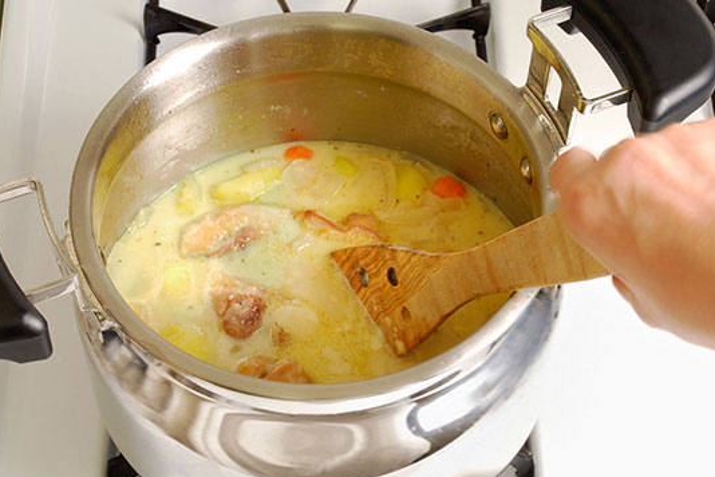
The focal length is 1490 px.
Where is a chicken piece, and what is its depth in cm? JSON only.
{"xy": [229, 229], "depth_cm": 81.2}
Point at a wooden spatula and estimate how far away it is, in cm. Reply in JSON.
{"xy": [459, 276], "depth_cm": 70.5}
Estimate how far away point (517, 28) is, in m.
0.881
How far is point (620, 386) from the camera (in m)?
0.778
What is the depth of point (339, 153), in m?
0.863
